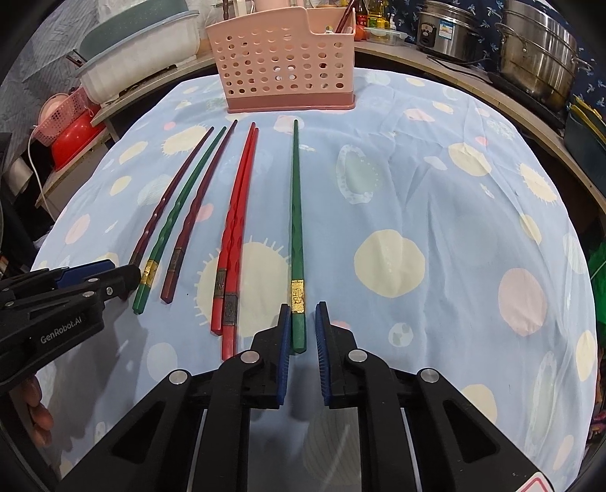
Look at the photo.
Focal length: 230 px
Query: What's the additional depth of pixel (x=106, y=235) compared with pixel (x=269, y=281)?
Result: 3.6 cm
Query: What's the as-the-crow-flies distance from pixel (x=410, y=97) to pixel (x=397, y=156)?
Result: 18.0 cm
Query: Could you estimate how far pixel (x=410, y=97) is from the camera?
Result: 26.7 cm
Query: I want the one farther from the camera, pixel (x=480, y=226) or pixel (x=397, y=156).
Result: Pixel (x=397, y=156)
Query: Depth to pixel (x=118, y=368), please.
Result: 10.6 cm
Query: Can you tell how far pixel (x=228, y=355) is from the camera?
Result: 11.2 cm
